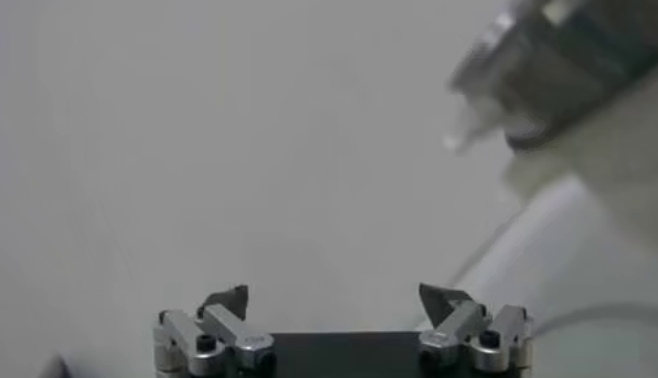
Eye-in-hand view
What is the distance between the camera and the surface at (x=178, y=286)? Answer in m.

0.753 m from the camera.

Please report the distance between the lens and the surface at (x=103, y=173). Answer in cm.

The surface at (x=103, y=173) sits about 74.1 cm away.

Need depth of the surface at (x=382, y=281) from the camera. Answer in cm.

Maybe 71.5 cm.

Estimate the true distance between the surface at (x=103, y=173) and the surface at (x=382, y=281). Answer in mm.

That's roughly 522 mm.

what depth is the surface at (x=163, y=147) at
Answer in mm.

I'd estimate 726 mm.

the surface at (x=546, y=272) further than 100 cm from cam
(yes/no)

No

